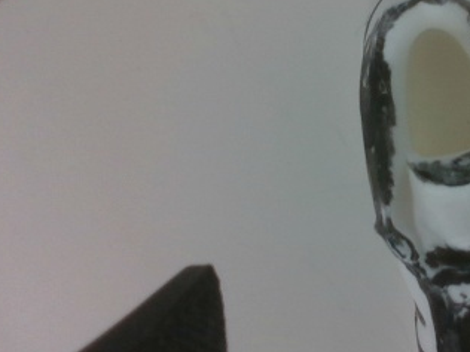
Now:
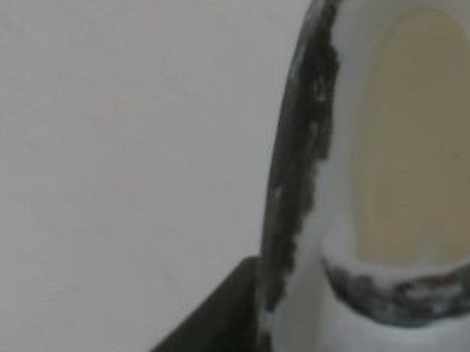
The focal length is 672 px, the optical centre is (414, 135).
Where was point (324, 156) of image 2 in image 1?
moved
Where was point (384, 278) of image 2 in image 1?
moved
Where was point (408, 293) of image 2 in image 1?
moved
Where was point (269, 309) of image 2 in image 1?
on the gripper
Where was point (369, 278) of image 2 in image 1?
moved
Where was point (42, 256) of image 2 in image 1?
out of view
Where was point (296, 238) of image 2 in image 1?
on the gripper
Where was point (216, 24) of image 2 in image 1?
out of view
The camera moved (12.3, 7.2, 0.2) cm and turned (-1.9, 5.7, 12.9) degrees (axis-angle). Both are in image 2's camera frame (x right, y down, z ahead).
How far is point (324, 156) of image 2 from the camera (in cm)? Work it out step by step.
In image 1: it moved, so can't triangulate
Depth by eye ≈ 11.9 cm
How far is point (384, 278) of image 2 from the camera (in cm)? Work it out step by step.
In image 1: it moved, so can't triangulate
Depth by eye ≈ 8.6 cm
